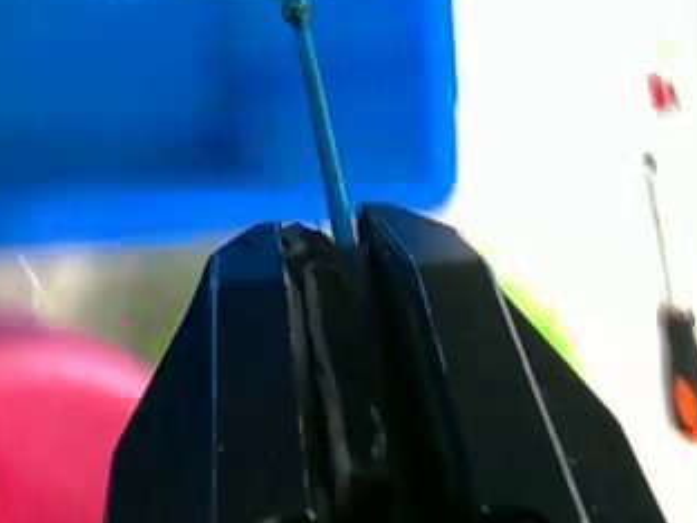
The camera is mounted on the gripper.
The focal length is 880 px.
Pixel (521,430) has a depth from the camera of 6.2 cm.
Comparing pixel (43,273) with pixel (278,233), the nearer to the camera is pixel (278,233).
Going straight from pixel (450,10) to pixel (409,311) covers 15.9 cm.
As the crow flies, pixel (197,108) to pixel (521,430) is 16.3 cm.
Pixel (409,311) has a depth from the camera of 6.9 cm.
From the camera's viewpoint, the closer of pixel (450,10) and pixel (398,311) is pixel (398,311).
The camera is separated from pixel (197,108) by 21.0 cm.
